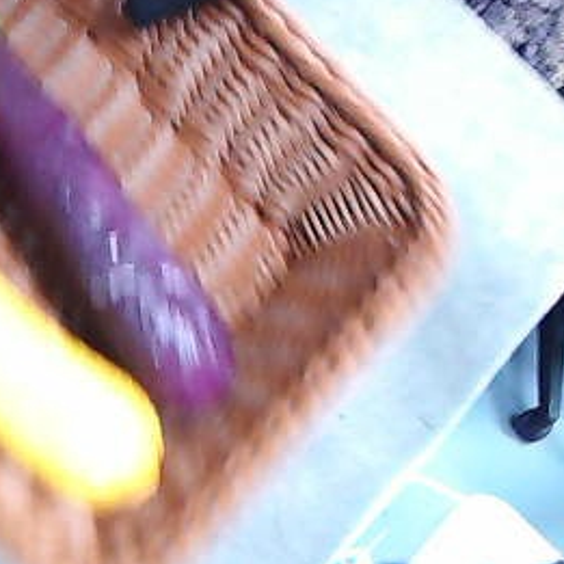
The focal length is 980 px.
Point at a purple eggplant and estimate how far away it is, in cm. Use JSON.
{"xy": [160, 325], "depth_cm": 31.9}
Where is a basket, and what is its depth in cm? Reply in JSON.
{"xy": [310, 217], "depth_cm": 37.9}
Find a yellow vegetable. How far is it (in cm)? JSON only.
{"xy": [46, 394], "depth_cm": 30.2}
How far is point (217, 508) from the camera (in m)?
0.29
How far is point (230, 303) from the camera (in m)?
0.37
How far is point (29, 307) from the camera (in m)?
0.33
